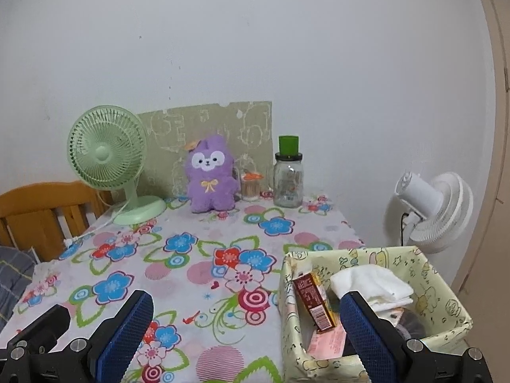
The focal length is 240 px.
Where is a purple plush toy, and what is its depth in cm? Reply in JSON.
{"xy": [213, 187], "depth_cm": 62.9}
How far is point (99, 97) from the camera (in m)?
0.608
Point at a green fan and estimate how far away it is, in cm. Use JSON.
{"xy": [107, 139], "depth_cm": 47.2}
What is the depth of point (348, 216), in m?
0.827
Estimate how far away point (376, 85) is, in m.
0.617
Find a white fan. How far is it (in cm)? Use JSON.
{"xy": [440, 205], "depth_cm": 58.6}
